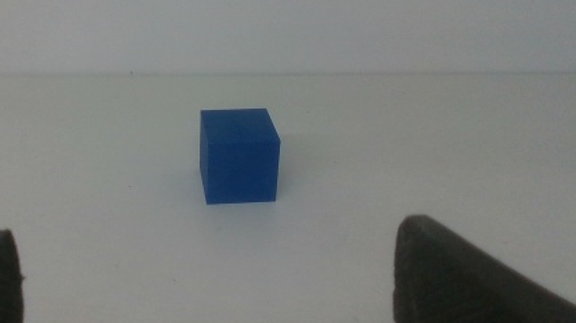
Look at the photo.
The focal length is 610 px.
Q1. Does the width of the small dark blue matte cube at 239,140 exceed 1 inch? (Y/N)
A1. Y.

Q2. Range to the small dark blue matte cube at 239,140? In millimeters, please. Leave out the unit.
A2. 412

